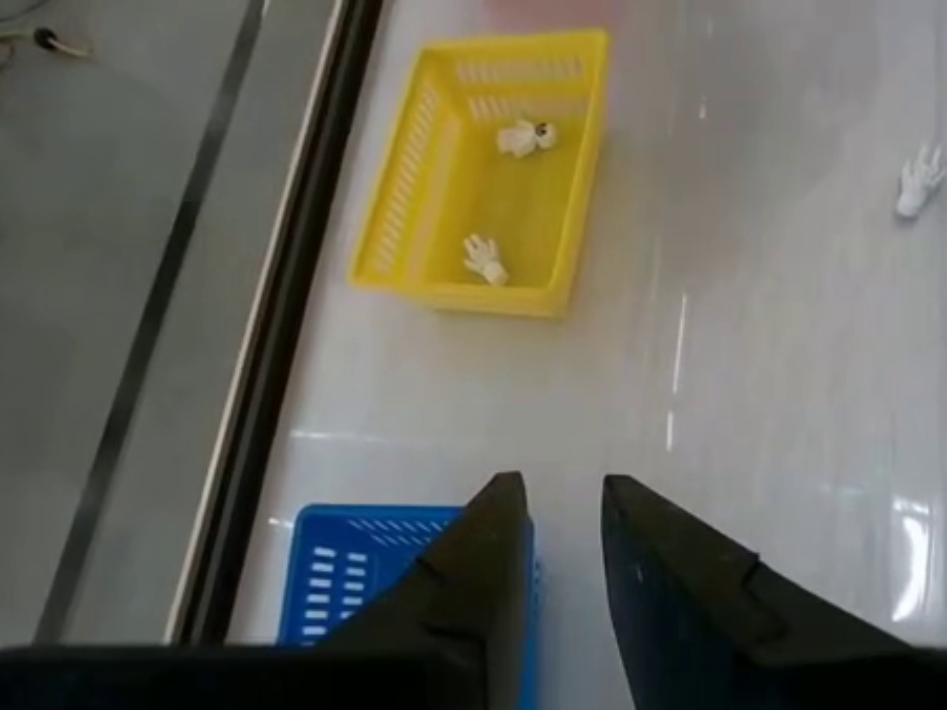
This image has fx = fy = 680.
**To push the white skeleton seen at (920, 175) off the nearer of the photo's left and right edges, which side of it do I poke, right or left?**
Left

**If the left side of the image is trimmed away right up to the gripper, is the white skeleton removed?**
No

